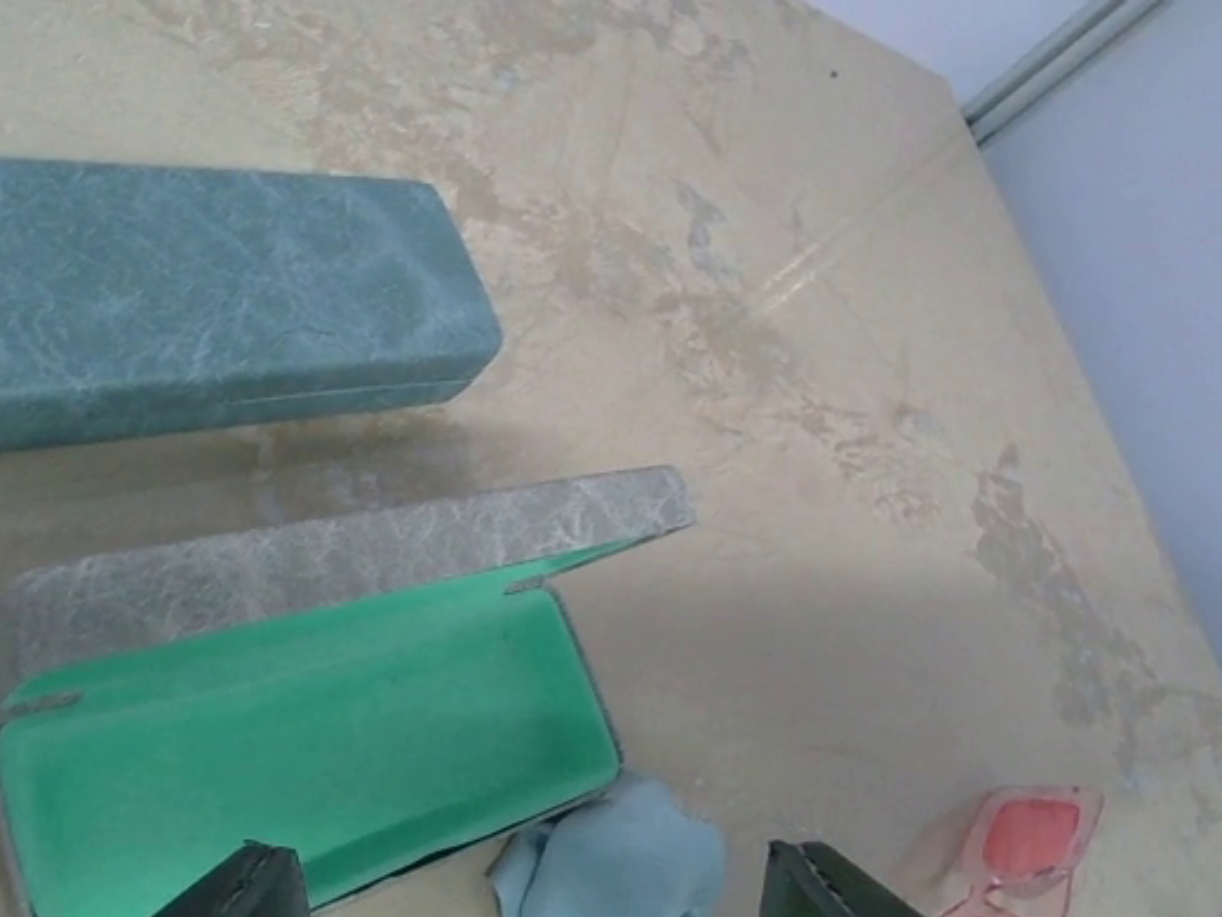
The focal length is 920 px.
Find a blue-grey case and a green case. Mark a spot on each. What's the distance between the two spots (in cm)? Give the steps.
Blue-grey case: at (74, 304), depth ≈ 21.6 cm
Green case: at (360, 692), depth ≈ 25.5 cm
Difference in the image plane ≈ 11.4 cm
Depth difference = 25.5 - 21.6 = 3.9 cm
Total distance = sqrt(difference in the image plane^2 + depth difference^2) = sqrt(11.4^2 + 3.9^2) = 12.0 cm
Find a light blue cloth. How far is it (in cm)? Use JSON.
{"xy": [605, 892], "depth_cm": 25.4}
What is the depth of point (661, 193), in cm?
43.9
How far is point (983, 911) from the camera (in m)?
0.34
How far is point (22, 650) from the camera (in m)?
0.14
